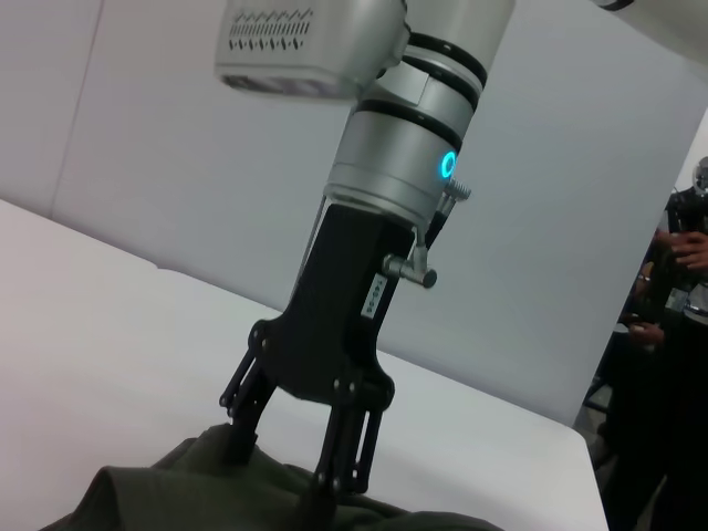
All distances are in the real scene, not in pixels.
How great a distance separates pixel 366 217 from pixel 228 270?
61.3 centimetres

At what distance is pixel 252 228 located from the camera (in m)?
0.908

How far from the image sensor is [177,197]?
0.928 metres

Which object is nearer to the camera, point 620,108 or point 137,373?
point 137,373

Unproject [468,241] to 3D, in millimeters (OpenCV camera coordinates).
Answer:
(153, -36, 846)

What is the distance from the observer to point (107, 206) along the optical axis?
3.136ft

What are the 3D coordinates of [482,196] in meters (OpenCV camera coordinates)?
(0.168, -0.091, 0.834)

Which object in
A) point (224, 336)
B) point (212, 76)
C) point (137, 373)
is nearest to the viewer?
point (137, 373)

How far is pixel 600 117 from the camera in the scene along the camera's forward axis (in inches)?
31.52

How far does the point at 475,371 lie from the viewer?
86.8 centimetres

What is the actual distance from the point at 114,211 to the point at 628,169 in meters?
0.678

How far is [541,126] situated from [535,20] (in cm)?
12.2

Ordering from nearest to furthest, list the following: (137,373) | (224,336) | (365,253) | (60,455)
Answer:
(365,253)
(60,455)
(137,373)
(224,336)

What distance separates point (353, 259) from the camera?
33.8cm

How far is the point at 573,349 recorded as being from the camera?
842 mm

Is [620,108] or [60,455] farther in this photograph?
[620,108]

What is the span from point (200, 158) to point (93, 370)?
1.383 ft

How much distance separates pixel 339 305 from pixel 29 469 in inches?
8.64

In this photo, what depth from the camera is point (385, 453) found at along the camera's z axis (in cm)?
58.5

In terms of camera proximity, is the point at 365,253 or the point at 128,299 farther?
the point at 128,299

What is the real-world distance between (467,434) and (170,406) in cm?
31.1

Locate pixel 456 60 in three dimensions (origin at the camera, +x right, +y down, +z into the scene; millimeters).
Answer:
(55, -105, 338)

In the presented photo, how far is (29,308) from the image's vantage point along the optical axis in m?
0.641
